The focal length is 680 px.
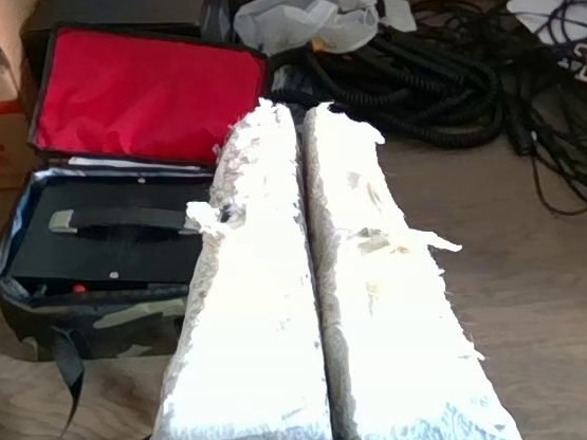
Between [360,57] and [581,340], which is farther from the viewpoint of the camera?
[360,57]

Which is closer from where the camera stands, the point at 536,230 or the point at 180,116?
the point at 180,116

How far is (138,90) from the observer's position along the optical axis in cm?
87.4

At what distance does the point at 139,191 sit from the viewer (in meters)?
0.84

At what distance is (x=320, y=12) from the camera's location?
107.6cm

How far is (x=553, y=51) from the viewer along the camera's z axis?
111.5cm

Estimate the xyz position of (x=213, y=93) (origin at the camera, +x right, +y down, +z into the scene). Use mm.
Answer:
(-104, -161, 858)

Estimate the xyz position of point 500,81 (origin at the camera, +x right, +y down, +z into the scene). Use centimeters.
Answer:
(33.0, -22.3, 111.6)

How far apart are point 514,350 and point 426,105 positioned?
41.7cm

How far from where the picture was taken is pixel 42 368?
2.777 ft

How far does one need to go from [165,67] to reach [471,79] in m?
0.50

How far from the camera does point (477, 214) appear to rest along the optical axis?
983 mm

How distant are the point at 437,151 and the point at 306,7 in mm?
313

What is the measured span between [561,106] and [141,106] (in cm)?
66.2

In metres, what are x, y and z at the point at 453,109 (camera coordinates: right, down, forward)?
(0.248, -0.175, 1.091)

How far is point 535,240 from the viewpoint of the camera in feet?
3.10

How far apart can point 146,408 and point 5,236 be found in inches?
10.28

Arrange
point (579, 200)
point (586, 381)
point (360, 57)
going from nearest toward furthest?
point (586, 381), point (579, 200), point (360, 57)

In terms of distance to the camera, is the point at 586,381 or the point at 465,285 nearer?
the point at 586,381

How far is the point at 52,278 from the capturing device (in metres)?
0.75

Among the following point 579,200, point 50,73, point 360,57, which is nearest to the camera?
point 50,73

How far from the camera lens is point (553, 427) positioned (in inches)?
30.74

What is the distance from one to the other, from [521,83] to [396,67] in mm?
209
